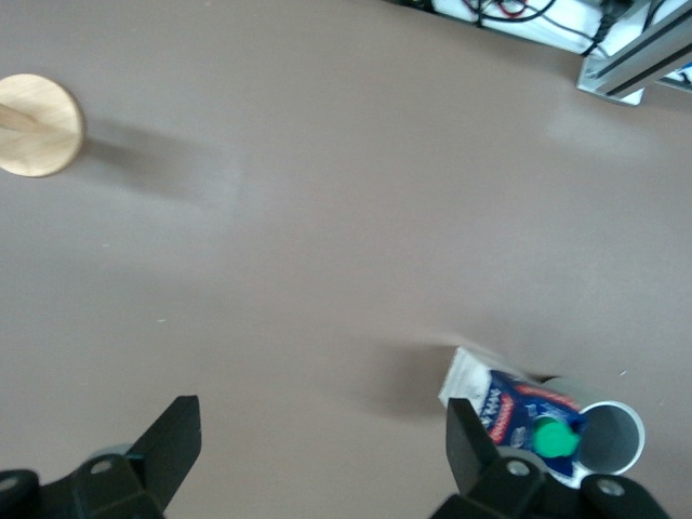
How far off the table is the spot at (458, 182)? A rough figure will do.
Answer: ~0 cm
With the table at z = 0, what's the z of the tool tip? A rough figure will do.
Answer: ~37 cm
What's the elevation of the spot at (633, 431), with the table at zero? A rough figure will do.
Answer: ~9 cm
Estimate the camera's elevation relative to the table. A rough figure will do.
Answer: ~53 cm
